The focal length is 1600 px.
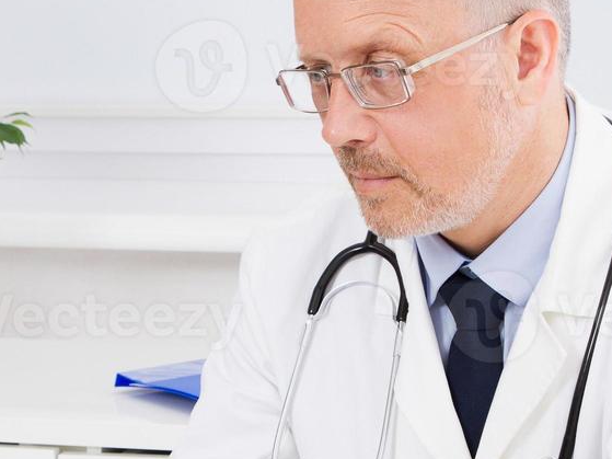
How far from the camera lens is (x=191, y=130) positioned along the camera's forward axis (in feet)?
7.96

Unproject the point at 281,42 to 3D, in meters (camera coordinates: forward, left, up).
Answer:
(2.36, 0.04, 0.27)

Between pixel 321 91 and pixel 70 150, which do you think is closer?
pixel 321 91

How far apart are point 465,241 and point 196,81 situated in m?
1.05

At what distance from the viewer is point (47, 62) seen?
246cm

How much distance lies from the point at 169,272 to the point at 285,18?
406mm

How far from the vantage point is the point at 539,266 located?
1.39 meters

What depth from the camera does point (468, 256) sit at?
55.8 inches

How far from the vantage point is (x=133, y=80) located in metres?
2.43

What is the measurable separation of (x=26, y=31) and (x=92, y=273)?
39cm

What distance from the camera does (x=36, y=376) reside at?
206 centimetres

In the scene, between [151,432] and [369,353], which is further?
[151,432]

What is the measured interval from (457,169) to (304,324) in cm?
21

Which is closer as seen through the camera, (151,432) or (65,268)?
(151,432)

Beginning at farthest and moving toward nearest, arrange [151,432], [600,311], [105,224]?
[105,224] → [151,432] → [600,311]

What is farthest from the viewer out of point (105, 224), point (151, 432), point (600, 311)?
point (105, 224)

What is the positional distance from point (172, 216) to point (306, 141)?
0.81ft

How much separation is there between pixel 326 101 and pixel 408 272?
18cm

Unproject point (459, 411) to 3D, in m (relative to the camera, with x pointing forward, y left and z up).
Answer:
(1.34, -0.13, -0.15)

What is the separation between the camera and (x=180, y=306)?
237cm

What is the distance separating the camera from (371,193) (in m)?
1.31

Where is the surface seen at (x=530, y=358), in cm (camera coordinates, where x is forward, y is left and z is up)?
(129, -18, -10)

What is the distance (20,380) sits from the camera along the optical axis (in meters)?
2.04
